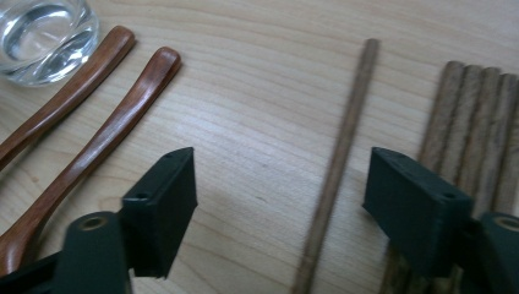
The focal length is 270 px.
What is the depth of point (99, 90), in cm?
14.7
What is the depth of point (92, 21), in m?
0.158
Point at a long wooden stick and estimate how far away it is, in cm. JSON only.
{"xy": [369, 59], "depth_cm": 13.4}
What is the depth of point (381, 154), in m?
0.084
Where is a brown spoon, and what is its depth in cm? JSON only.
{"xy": [115, 45], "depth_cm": 14.9}
